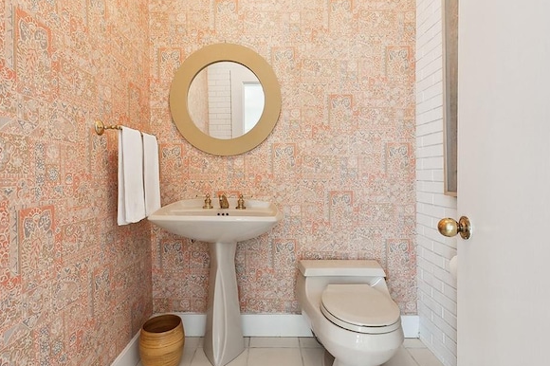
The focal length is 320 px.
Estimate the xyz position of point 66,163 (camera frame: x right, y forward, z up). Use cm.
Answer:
(-78, 117, 7)

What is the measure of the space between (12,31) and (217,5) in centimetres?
129

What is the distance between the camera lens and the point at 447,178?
1.63 meters

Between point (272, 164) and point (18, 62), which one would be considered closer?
point (18, 62)

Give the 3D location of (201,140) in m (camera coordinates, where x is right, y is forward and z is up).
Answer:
(-0.46, 1.97, 0.26)

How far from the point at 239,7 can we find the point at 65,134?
1.32 metres

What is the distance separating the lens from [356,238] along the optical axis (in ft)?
6.62

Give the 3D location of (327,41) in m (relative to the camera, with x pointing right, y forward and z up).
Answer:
(0.33, 1.96, 0.88)

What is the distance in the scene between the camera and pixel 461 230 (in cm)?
79

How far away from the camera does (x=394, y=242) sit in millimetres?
2020

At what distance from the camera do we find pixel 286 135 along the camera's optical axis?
198 centimetres

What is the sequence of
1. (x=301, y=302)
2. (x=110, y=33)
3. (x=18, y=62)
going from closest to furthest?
(x=18, y=62) < (x=110, y=33) < (x=301, y=302)

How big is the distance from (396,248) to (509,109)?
1540 millimetres

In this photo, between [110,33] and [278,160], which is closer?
[110,33]

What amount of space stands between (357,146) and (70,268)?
1617 millimetres

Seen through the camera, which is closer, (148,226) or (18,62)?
(18,62)

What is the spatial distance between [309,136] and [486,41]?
132 cm

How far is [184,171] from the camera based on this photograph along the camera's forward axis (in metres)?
1.99

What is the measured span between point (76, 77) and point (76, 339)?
1.01 meters

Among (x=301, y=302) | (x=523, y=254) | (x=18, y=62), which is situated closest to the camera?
(x=523, y=254)

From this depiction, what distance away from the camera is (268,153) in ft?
6.50

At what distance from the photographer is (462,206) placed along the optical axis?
32.1 inches

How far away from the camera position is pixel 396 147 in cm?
200
